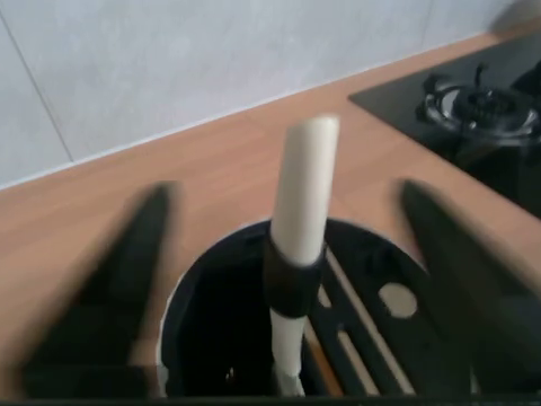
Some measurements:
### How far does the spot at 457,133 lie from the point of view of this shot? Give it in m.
Close to 0.597 m.

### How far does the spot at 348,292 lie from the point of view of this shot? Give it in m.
Close to 0.175 m.

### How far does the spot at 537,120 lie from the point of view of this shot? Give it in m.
Close to 0.601 m.

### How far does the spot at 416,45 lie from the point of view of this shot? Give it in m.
Close to 0.824 m.

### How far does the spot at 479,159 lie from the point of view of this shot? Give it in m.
Close to 0.550 m.

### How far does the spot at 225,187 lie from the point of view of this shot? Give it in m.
Close to 0.510 m.

